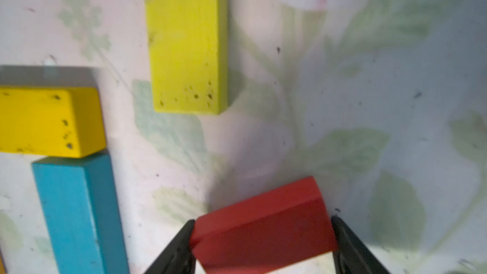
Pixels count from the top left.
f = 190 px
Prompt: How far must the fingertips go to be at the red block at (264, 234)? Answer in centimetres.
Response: approx. 1.5 centimetres

